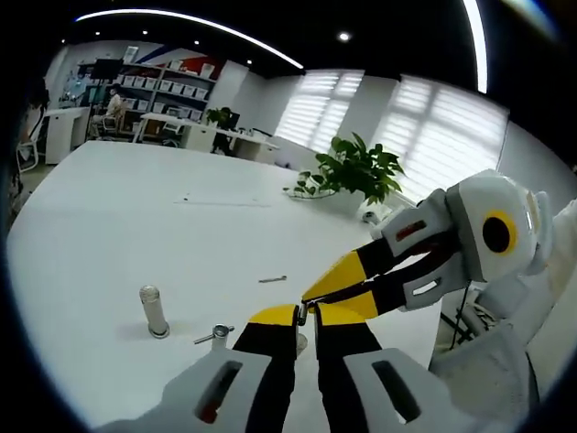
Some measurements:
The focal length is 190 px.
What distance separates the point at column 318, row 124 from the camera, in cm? 334.0 centimetres.
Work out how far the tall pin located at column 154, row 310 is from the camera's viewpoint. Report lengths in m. 0.126 metres.
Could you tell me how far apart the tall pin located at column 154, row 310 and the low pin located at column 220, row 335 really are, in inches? 2.6 inches.
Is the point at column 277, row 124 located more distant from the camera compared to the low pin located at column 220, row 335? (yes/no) Yes.
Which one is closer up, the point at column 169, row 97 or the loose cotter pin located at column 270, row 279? The loose cotter pin located at column 270, row 279.
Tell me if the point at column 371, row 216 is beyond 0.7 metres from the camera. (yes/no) Yes.
